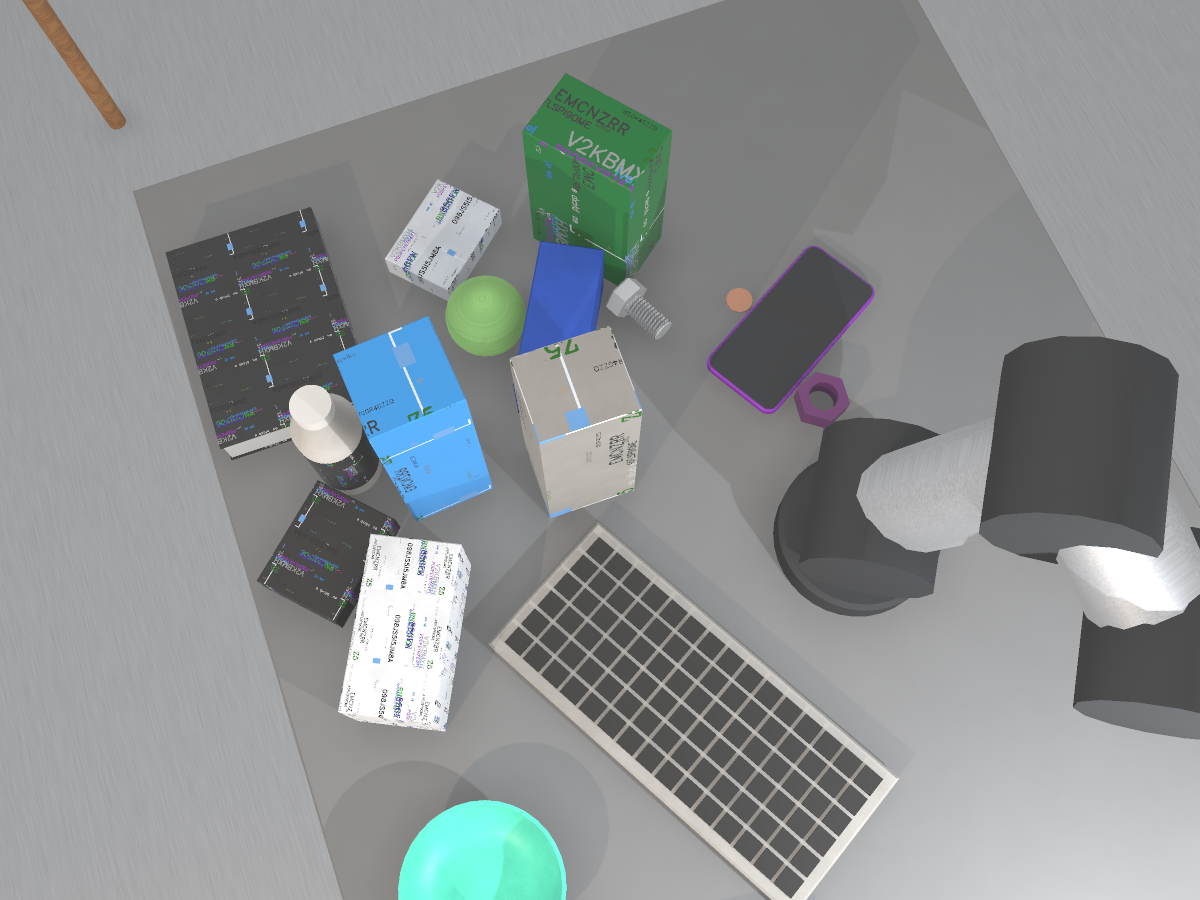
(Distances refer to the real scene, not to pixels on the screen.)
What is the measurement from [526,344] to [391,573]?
0.680 ft

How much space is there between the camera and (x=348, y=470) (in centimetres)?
90.7

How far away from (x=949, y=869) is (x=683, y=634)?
26.1cm

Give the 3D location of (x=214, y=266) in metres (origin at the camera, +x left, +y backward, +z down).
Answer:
(0.325, -0.993, -0.155)

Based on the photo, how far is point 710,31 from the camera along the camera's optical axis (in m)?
1.103

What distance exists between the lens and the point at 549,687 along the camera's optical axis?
90.3cm

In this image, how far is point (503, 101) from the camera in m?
1.079

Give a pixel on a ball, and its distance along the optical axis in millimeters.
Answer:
(485, 315), 944 millimeters

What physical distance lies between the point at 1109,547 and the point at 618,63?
65.4cm

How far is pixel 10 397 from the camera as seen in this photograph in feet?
5.754

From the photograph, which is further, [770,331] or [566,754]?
[770,331]

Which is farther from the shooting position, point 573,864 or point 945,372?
point 945,372

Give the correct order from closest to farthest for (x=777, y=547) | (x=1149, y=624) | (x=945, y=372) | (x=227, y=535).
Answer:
1. (x=1149, y=624)
2. (x=777, y=547)
3. (x=945, y=372)
4. (x=227, y=535)

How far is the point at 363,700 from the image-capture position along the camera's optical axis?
2.757 feet

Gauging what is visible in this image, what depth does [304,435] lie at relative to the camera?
33.55 inches

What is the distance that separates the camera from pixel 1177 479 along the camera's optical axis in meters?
0.970

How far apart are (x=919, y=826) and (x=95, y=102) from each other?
161.2 centimetres

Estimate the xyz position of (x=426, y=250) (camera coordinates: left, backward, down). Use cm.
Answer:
(14.8, -100.3, -17.0)
